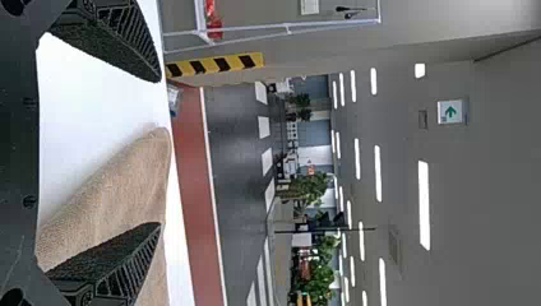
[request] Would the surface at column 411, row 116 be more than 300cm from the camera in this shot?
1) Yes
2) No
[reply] 1)
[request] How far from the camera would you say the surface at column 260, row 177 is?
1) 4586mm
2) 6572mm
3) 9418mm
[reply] 2)
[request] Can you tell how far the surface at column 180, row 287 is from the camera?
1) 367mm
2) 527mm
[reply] 2)
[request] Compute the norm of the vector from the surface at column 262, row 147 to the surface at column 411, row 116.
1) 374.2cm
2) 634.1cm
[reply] 1)
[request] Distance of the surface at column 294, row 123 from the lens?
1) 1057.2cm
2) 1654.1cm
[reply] 1)
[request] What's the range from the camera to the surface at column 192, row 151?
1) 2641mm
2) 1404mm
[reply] 1)
